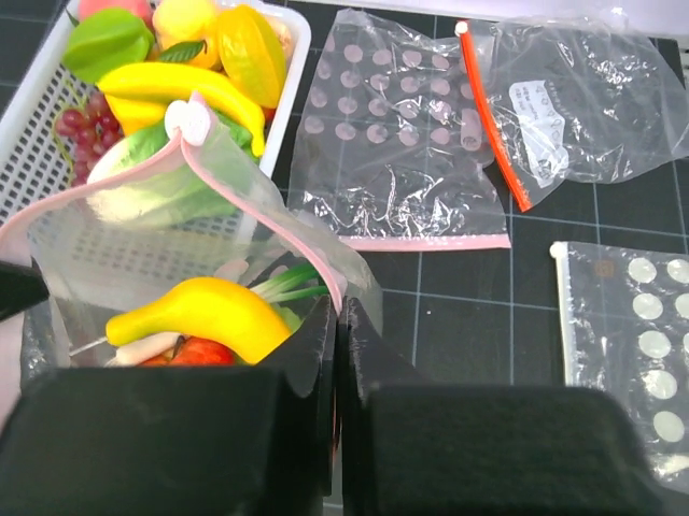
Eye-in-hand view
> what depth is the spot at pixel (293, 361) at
The spot at pixel (293, 361) lies at roughly 8.5 centimetres from the camera.
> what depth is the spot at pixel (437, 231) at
The spot at pixel (437, 231) lies at roughly 48.1 centimetres from the camera.
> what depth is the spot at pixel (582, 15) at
The spot at pixel (582, 15) lies at roughly 56.1 centimetres from the camera.
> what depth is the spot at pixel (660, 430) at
The spot at pixel (660, 430) lies at roughly 42.1 centimetres from the camera.
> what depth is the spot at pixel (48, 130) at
The spot at pixel (48, 130) lies at roughly 43.3 centimetres from the camera.
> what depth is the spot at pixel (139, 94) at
The spot at pixel (139, 94) lies at roughly 40.6 centimetres from the camera.
